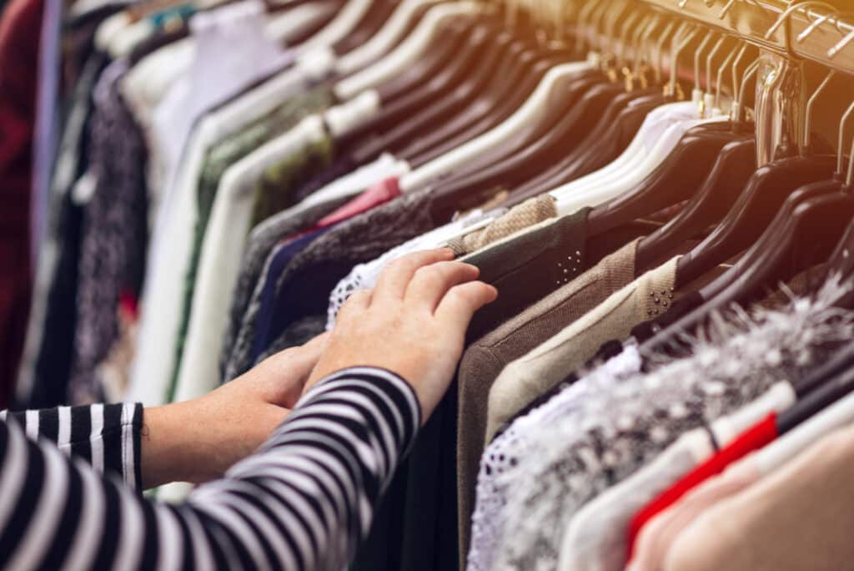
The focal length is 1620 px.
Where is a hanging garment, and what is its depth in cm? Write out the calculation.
Location: (59, 262)
Edge pixels: (38, 406), (92, 55)
Size in pixels = √((92 - 38)² + (406 - 55)²) = 355 px
Actual size ≈ 57.6 cm
Depth = focal length · actual size / size in pixels = 1620 · 57.6 / 355 = 262.9 cm
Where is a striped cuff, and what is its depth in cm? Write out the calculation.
Location: (385, 387)
Edge pixels: (324, 378), (420, 411)
Size in pixels = √((420 - 324)² + (411 - 378)²) = 102 px
Actual size ≈ 8.2 cm
Depth = focal length · actual size / size in pixels = 1620 · 8.2 / 102 = 130.2 cm
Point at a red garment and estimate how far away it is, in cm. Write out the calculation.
Location: (705, 472)
Edge pixels: (629, 532), (776, 419)
Size in pixels = √((776 - 629)² + (532 - 419)²) = 185 px
Actual size ≈ 14.2 cm
Depth = focal length · actual size / size in pixels = 1620 · 14.2 / 185 = 124.3 cm
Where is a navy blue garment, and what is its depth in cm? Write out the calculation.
Location: (269, 289)
Edge pixels: (252, 361), (305, 234)
Size in pixels = √((305 - 252)² + (361 - 234)²) = 138 px
Actual size ≈ 14.8 cm
Depth = focal length · actual size / size in pixels = 1620 · 14.8 / 138 = 173.7 cm
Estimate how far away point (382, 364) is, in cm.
133.1
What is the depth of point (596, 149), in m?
1.738
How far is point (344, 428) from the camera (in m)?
1.265
